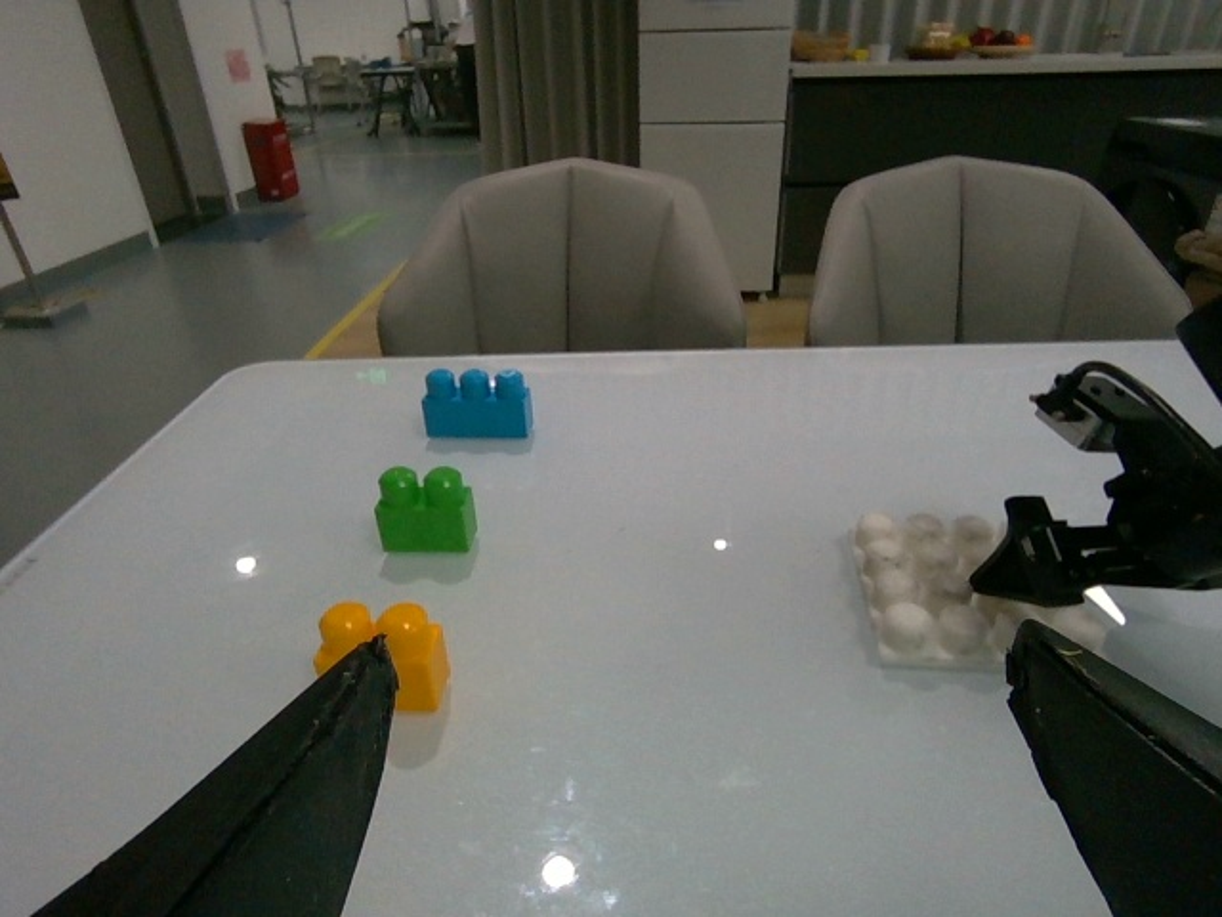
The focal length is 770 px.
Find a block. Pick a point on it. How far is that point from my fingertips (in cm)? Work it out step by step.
Where the fingertips would meet: at (677, 629), depth: about 10.2 cm
Block: at (468, 409), depth: about 70.7 cm
Forward = object depth - fingertip depth = 70.7 - 10.2 = 60.5 cm
Right of the fingertips: about -14.0 cm
Down from the fingertips: about -7.6 cm
Straight-line distance = sqrt(forward^2 + right^2 + down^2) = sqrt(60.5^2 + (-14.0)^2 + (-7.6)^2) = 62.6 cm
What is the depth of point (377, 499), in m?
0.632
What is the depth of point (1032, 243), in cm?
101.0
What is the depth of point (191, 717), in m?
0.435
